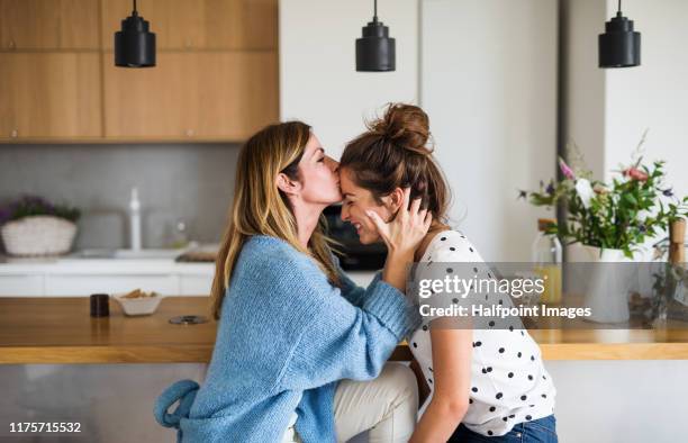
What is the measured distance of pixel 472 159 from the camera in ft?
14.0

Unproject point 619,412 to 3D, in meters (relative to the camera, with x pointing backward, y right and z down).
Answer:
(-2.29, 0.81, 0.56)

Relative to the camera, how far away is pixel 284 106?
418cm

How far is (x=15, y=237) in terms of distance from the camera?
4.35m

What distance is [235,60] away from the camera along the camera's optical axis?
4.38 m

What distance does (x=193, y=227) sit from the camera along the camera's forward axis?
4898 millimetres

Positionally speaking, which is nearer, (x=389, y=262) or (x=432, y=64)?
(x=389, y=262)

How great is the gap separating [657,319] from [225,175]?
3138 millimetres

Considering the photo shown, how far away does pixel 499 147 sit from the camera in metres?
4.26

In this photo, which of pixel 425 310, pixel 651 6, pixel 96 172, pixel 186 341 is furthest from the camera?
pixel 96 172

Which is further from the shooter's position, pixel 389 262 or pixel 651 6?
pixel 651 6

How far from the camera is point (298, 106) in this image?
4.18 m

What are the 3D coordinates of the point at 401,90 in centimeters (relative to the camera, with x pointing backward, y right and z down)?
(-418, 31, -70)

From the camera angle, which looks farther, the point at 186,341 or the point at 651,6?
the point at 651,6

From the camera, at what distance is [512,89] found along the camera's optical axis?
4.23 metres

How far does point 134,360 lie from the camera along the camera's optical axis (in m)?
2.11

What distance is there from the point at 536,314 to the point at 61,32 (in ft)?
10.6

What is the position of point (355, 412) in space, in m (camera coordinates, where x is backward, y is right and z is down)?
(-2.02, 0.03, 0.49)

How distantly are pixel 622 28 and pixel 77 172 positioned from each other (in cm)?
355

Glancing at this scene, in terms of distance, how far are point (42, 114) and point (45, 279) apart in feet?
3.07

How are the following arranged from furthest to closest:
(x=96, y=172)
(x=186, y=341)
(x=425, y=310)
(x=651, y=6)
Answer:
(x=96, y=172) > (x=651, y=6) > (x=186, y=341) > (x=425, y=310)

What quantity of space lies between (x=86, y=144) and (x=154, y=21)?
0.99 metres

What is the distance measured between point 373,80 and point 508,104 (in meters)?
0.75
